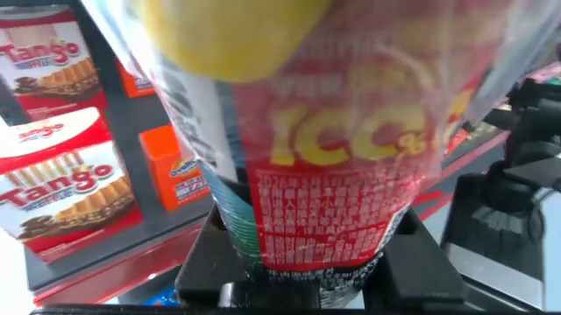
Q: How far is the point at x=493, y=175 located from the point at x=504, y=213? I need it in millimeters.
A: ~63 millimeters
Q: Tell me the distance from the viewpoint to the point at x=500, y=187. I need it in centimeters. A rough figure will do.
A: ~42 centimeters
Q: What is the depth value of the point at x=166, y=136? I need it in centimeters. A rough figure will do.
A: ~28 centimeters
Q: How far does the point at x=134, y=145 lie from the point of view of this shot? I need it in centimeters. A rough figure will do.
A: ~37 centimeters
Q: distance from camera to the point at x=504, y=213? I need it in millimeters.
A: ~436 millimeters
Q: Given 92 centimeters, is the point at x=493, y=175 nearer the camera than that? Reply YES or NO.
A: YES
